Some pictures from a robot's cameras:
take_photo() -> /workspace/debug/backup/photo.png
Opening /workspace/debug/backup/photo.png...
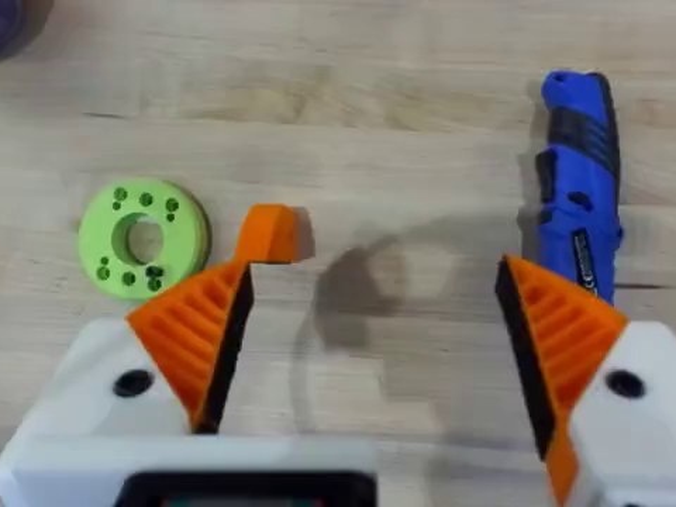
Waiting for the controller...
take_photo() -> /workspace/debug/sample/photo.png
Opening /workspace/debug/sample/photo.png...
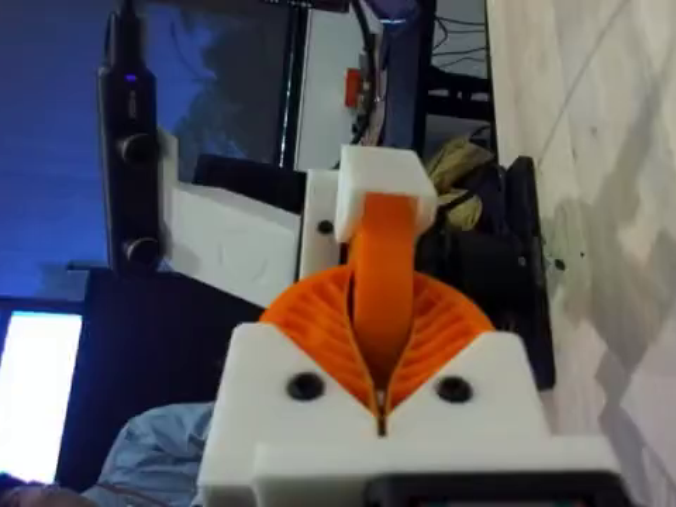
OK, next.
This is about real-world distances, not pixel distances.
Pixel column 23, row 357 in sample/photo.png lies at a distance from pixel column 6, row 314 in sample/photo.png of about 181 mm.
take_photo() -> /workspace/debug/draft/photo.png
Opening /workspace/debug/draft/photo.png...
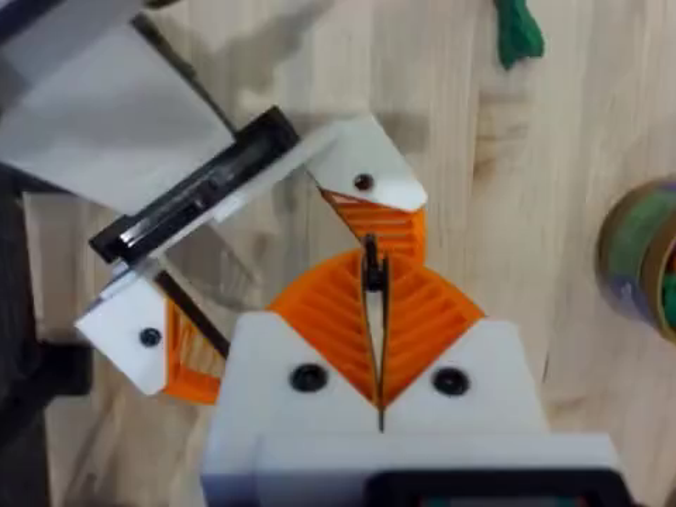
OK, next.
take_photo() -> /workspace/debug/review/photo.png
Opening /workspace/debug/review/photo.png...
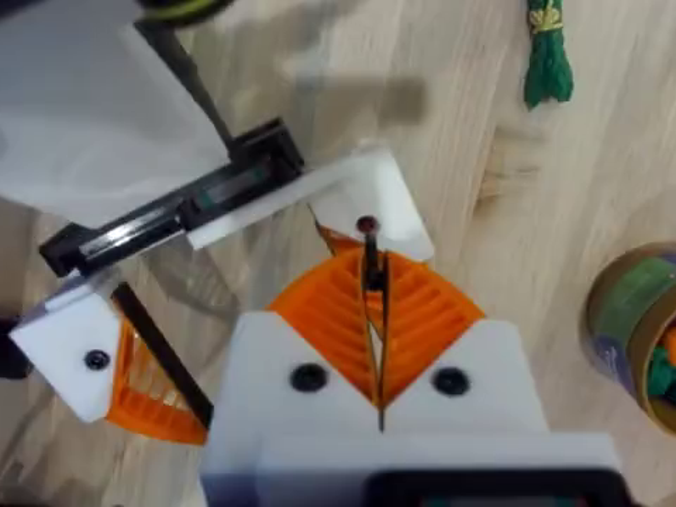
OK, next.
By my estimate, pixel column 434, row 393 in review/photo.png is 132 mm from the camera.
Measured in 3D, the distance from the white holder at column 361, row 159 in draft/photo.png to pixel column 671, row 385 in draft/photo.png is 454 mm.
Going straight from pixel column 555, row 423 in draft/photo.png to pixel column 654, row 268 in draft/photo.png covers 205 mm.
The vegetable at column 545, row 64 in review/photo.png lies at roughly 368 mm from the camera.
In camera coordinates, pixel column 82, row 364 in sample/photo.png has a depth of 1781 mm.
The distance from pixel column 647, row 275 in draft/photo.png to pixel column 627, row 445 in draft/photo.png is 236 mm.
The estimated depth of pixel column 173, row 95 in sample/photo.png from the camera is 2385 mm.
